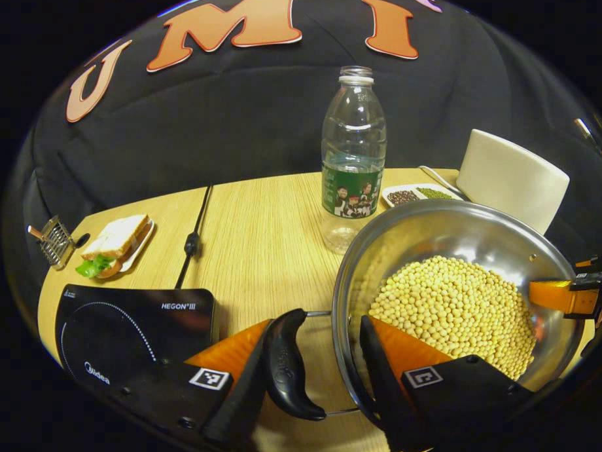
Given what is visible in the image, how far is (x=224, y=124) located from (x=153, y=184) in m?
0.276

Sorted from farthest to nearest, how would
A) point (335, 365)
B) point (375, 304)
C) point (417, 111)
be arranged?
1. point (417, 111)
2. point (375, 304)
3. point (335, 365)

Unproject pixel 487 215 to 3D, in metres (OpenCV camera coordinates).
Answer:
(0.218, -0.015, 0.174)

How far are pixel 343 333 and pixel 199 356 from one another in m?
0.083

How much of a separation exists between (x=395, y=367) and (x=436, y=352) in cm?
2.8

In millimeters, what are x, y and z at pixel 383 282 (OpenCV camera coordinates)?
(81, 64, 190)

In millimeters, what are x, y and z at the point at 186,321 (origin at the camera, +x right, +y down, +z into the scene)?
(-89, 82, 127)

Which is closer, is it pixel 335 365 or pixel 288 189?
pixel 335 365

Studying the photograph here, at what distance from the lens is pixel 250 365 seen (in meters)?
0.082

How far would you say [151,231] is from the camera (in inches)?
11.51

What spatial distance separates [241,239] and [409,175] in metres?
0.407

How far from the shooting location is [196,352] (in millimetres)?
105

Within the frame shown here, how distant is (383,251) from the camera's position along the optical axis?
18.0cm

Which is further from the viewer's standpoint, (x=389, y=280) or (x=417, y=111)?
(x=417, y=111)

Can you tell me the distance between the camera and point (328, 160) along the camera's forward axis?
190 millimetres

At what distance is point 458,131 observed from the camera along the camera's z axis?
41.4 centimetres

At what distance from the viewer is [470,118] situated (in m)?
0.373

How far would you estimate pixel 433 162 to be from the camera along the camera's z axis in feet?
1.623

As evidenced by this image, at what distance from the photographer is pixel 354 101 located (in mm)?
149

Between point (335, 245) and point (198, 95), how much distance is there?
45.0 centimetres

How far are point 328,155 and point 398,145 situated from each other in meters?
0.383

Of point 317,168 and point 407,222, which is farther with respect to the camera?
point 317,168

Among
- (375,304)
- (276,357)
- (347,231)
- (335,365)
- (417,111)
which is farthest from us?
(417,111)
